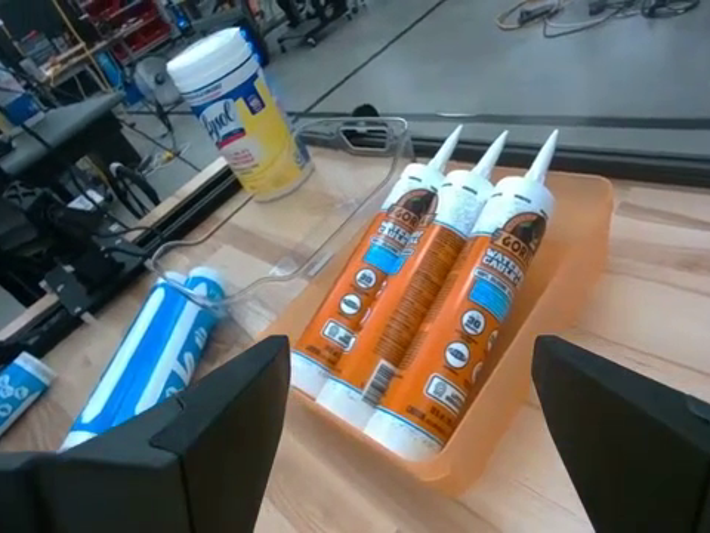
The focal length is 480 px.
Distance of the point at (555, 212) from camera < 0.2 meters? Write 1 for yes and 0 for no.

0

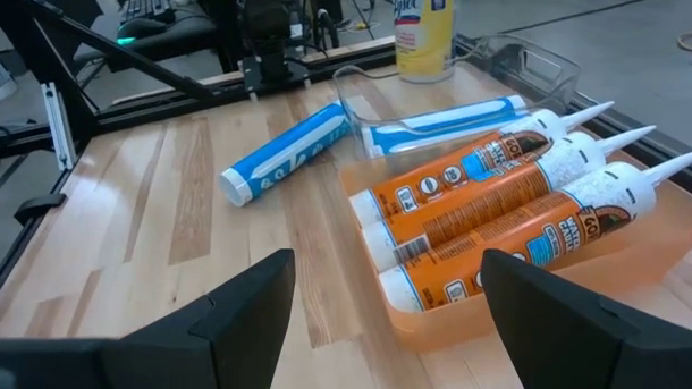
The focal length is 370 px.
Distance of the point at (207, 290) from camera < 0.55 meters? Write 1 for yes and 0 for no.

1

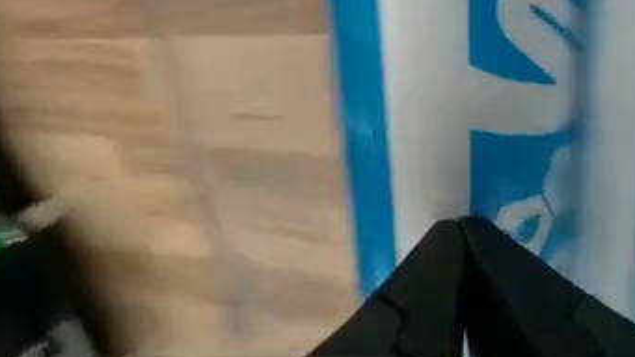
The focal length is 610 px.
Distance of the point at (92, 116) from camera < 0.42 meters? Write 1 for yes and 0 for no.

1

